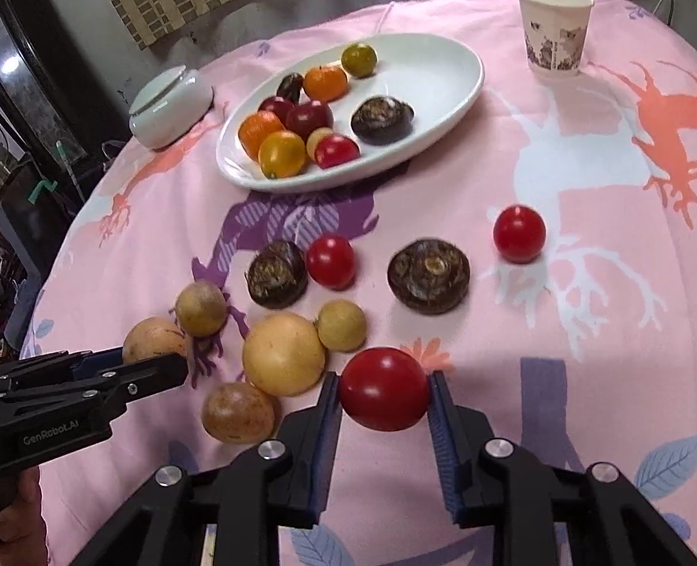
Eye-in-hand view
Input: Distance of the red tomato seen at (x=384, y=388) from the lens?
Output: Approx. 10 cm.
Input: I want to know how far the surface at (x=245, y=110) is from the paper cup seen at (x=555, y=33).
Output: Approx. 32 cm.
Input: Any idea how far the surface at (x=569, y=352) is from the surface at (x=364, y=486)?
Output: Approx. 12 cm.
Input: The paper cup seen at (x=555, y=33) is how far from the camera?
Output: Approx. 21 cm.
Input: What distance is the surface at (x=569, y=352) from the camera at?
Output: Approx. 15 cm.
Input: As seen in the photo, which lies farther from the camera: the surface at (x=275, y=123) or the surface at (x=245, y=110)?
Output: The surface at (x=245, y=110).
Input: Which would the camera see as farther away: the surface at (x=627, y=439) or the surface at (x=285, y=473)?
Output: The surface at (x=627, y=439).
